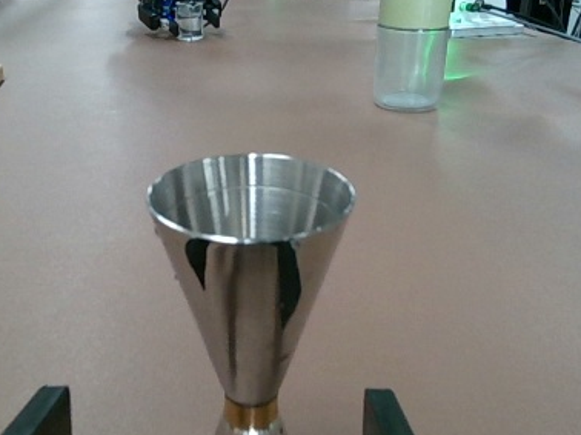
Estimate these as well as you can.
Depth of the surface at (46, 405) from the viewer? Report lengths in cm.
Roughly 14.0 cm from the viewpoint.
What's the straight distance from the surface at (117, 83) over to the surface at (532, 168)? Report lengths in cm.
They're about 47.7 cm apart.
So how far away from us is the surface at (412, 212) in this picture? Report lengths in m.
Approximately 0.398 m.
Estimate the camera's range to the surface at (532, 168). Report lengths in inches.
18.7 in, roughly.
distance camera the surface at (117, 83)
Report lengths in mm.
Its depth is about 704 mm.
